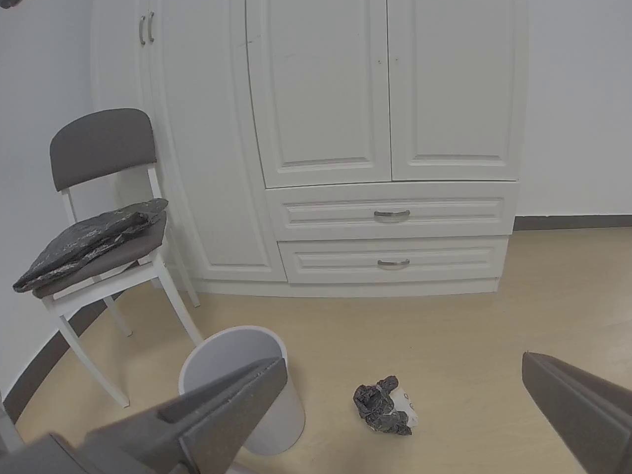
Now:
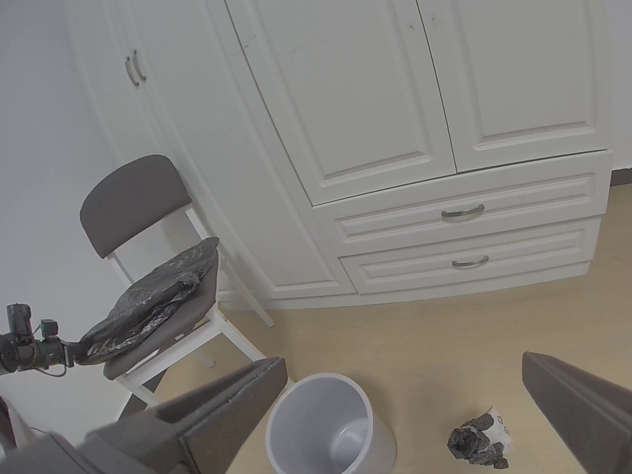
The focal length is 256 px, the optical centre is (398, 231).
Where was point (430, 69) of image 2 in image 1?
[386, 95]
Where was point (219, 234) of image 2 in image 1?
[170, 199]
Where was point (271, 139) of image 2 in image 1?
[246, 122]
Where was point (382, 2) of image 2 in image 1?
[363, 38]
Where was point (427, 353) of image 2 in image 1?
[345, 341]
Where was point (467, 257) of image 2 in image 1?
[391, 257]
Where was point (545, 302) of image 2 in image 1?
[457, 309]
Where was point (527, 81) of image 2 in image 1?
[456, 118]
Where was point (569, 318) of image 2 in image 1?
[476, 323]
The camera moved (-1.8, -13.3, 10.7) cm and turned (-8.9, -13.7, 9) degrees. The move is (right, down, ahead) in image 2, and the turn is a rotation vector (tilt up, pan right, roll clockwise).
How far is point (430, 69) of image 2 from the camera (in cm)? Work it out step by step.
In image 1: (386, 95)
Lens distortion: too large to triangulate
Depth by eye ≈ 47.2 cm
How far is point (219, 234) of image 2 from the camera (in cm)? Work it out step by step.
In image 1: (170, 199)
Lens distortion: too large to triangulate
Depth by eye ≈ 80.8 cm
